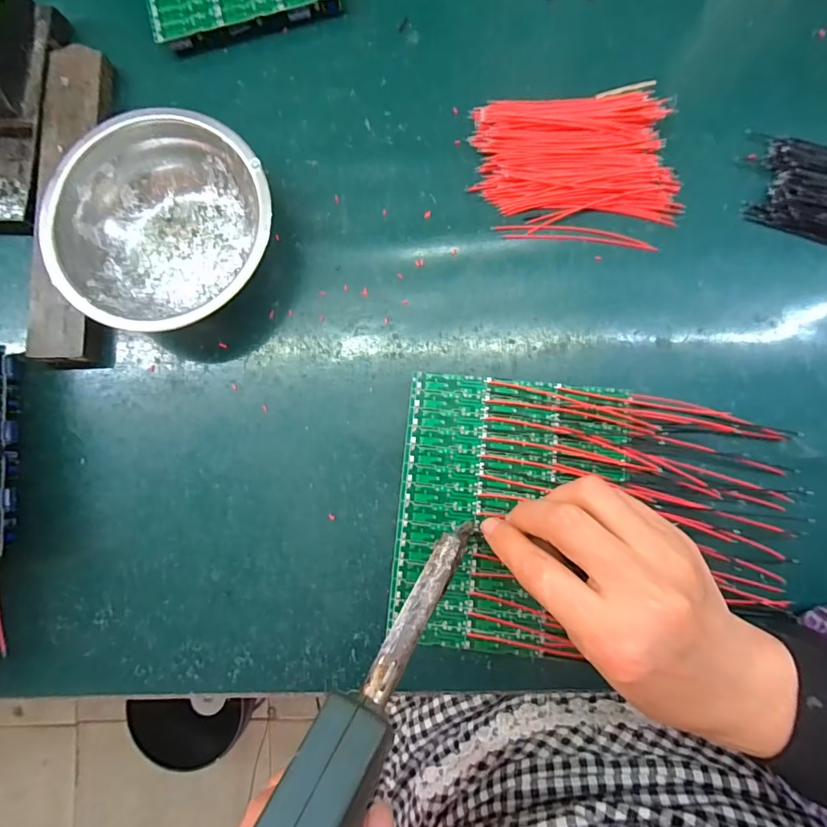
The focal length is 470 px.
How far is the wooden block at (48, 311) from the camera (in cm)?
29.8
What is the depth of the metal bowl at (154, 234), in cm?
28.4
